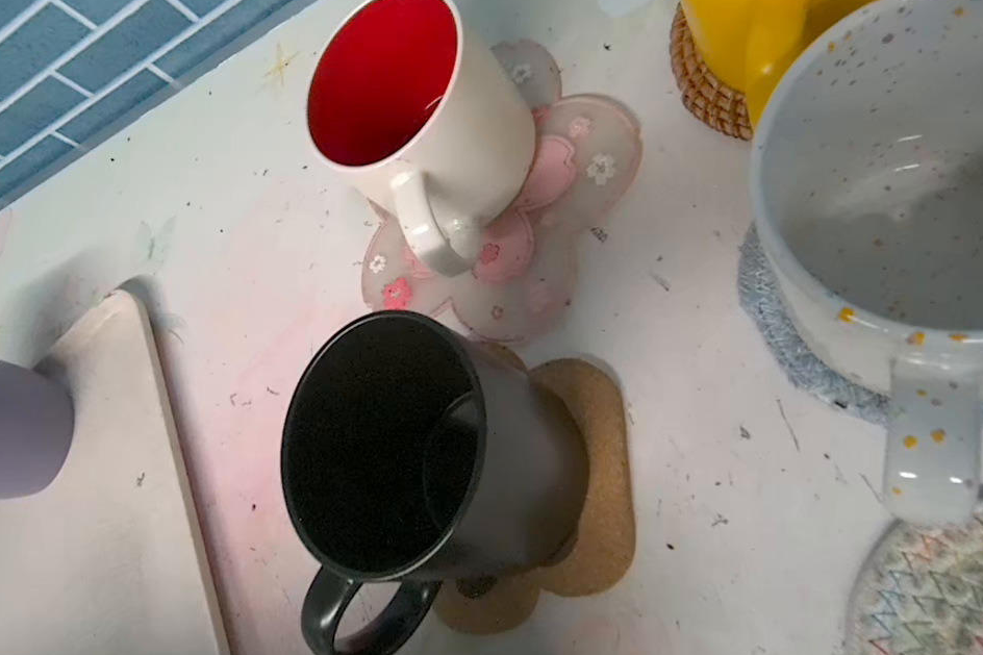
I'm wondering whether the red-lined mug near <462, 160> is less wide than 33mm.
No.

